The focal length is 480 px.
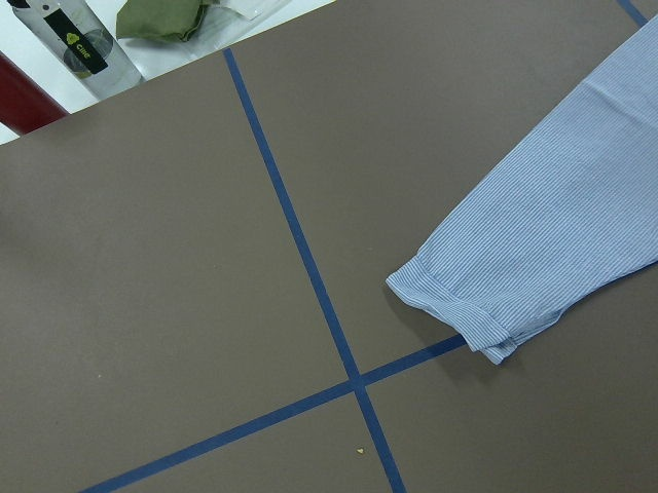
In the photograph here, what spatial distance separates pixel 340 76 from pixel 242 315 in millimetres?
271

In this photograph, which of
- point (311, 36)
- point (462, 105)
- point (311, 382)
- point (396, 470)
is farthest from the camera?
point (311, 36)

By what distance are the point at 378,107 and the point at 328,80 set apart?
0.065 meters

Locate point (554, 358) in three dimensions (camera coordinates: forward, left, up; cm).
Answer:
(38.6, -18.2, -8.9)

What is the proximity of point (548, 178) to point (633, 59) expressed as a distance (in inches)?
6.32

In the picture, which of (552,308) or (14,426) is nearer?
(552,308)

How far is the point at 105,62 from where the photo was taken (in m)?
0.563

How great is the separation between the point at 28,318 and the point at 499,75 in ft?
1.724

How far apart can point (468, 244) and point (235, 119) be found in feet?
0.900

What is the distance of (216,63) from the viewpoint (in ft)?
1.771

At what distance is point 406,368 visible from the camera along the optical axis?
400 millimetres

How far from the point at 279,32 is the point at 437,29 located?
175mm

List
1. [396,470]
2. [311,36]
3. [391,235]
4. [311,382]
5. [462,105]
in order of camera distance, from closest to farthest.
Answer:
[396,470], [311,382], [391,235], [462,105], [311,36]

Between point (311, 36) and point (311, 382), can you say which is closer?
point (311, 382)

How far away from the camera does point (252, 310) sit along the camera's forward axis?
436 mm

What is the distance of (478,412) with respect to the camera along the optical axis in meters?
0.381

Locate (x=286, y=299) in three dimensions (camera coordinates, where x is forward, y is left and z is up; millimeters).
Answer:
(435, 39, -46)

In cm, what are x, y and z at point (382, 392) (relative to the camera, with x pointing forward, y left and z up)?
(39.7, -4.4, -11.9)

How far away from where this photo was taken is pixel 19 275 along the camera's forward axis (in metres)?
0.485

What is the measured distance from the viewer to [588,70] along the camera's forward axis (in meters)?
0.469

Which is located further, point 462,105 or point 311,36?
point 311,36

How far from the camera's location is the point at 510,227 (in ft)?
1.389

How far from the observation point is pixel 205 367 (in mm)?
425
